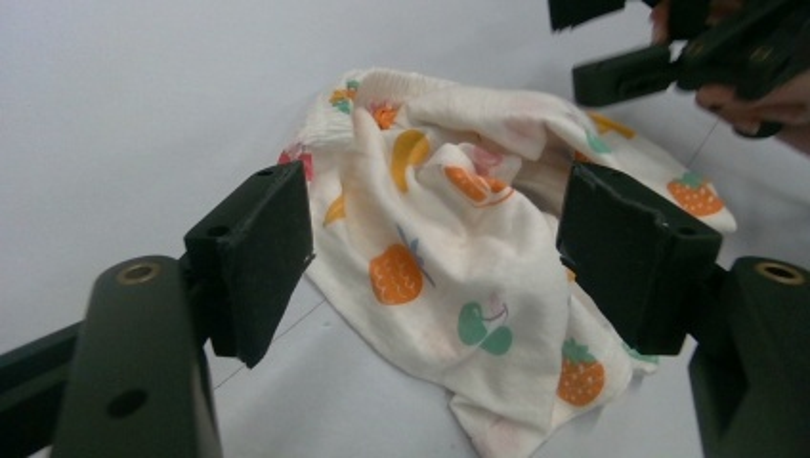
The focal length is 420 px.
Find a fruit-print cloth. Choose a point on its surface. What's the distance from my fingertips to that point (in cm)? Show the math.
Where the fingertips would meet: at (422, 211), depth ~ 10.8 cm
Fruit-print cloth: at (436, 157), depth ~ 17.6 cm
Forward = object depth - fingertip depth = 17.6 - 10.8 = 6.8 cm
Right of the fingertips ~ 0.9 cm
Down from the fingertips ~ -2.6 cm
Distance = sqrt(forward**2 + right**2 + down**2) = sqrt(6.8**2 + 0.9**2 + (-2.6)**2) = 7.3 cm
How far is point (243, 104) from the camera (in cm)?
21.0
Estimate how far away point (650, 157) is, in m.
0.200
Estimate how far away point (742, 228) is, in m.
0.282
